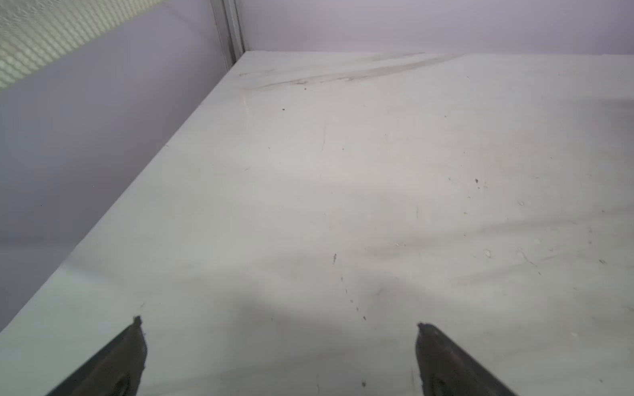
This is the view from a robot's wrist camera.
Comparing point (145, 258) and point (295, 351), the smaller distance from the camera belongs to point (295, 351).
When point (37, 282) and point (253, 319) are compared by camera distance, the farther is point (37, 282).
As far as I can tell, point (329, 367) is 5.8 inches from the camera.
Measured in 3D, the distance from point (253, 319) to point (519, 47) is 17.2 inches.
The vector from point (295, 351) to point (145, 258) has a length of 5.1 inches.
